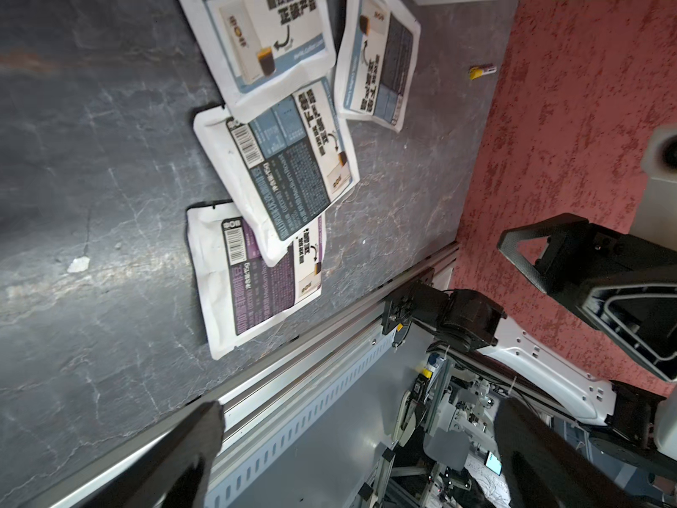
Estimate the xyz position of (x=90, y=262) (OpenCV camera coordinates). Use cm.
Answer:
(-11.7, 0.4, 14.5)

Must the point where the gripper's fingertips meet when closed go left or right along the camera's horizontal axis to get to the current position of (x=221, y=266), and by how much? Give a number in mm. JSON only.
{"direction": "left", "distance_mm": 82}

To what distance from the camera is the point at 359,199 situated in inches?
12.23

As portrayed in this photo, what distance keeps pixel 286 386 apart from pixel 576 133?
2.368 feet

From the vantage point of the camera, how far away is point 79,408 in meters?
0.160

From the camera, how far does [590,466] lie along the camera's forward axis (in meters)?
0.061

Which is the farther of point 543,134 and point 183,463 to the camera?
point 543,134

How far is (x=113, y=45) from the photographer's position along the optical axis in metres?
0.127

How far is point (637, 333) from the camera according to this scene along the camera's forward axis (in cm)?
16.4

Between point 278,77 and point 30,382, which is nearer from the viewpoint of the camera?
point 30,382

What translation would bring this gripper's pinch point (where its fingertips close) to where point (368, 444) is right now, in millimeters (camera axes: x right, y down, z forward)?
(60, 336, 521)

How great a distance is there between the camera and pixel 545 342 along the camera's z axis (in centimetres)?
67.8

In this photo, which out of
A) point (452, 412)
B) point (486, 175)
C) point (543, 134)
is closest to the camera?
point (543, 134)

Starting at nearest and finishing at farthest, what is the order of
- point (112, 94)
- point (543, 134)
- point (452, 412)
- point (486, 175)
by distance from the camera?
point (112, 94) → point (543, 134) → point (486, 175) → point (452, 412)

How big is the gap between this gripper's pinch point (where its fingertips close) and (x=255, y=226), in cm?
13.4

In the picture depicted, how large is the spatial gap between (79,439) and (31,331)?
0.225 ft

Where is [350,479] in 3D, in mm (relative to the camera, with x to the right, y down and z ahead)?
(28, 435, 592)

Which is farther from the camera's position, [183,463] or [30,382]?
[30,382]

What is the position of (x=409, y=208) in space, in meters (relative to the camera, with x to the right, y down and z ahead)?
(0.108, -0.065, 0.424)

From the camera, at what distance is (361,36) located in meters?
0.221

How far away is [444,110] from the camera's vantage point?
16.54 inches

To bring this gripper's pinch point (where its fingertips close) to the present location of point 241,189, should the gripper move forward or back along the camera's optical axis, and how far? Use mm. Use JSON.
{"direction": "forward", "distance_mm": 86}

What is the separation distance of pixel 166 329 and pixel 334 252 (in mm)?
163

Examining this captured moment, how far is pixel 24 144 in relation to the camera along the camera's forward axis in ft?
0.385

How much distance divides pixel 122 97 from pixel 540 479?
0.201 metres

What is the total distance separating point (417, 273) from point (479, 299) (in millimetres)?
122

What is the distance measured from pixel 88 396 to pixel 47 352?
0.113ft
